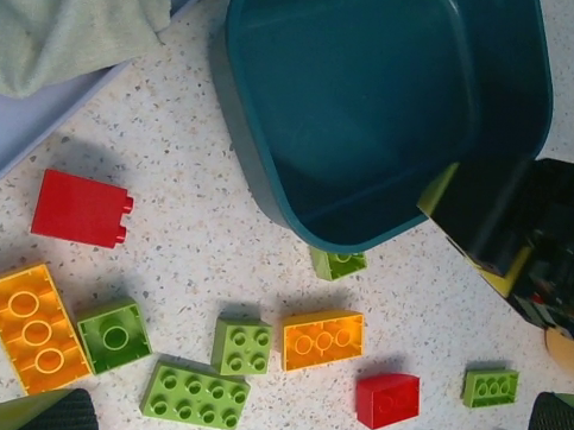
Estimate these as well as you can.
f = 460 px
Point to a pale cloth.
(x=44, y=8)
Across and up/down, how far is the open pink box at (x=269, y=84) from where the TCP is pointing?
I can't see the open pink box here.
